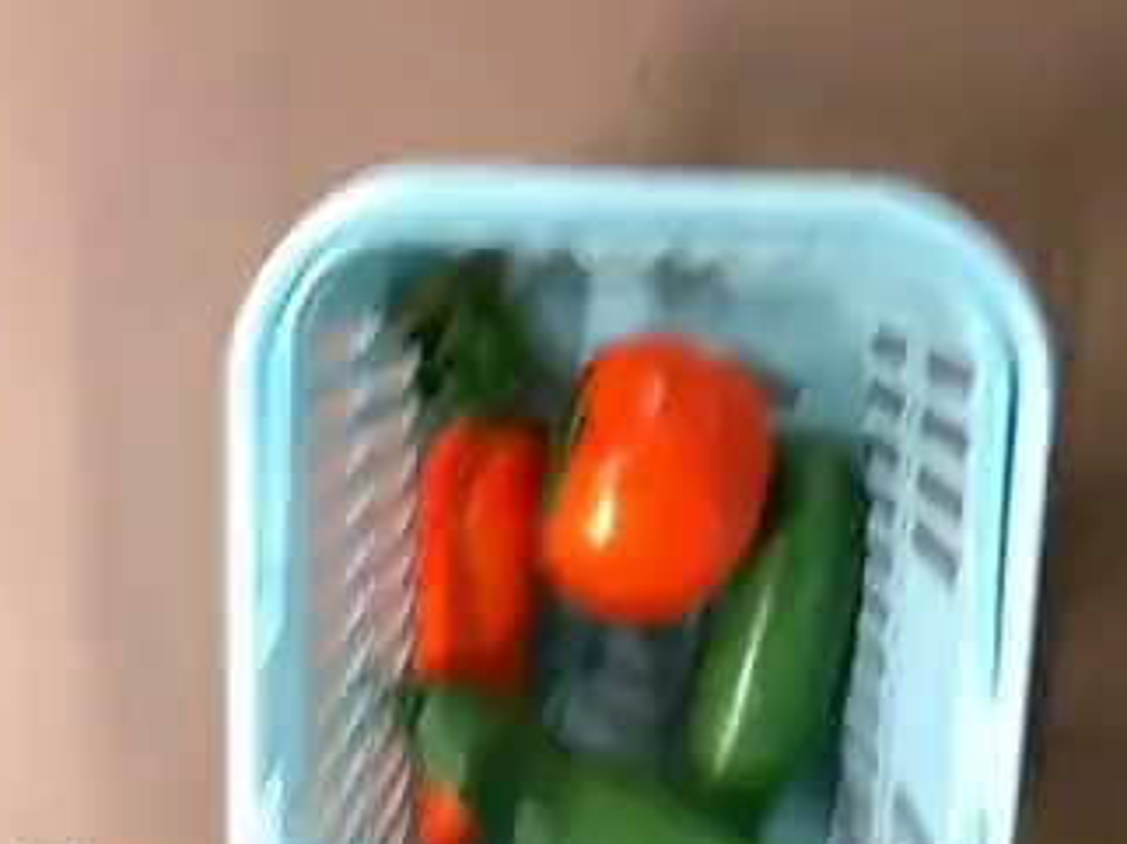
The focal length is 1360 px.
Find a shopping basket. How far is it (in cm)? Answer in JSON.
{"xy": [281, 702], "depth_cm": 35.2}
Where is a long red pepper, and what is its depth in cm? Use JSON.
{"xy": [470, 548], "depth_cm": 45.0}
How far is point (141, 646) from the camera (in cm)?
50.5
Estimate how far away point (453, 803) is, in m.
0.45
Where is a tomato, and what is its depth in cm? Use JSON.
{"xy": [663, 478], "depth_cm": 40.6}
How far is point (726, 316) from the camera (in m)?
0.47
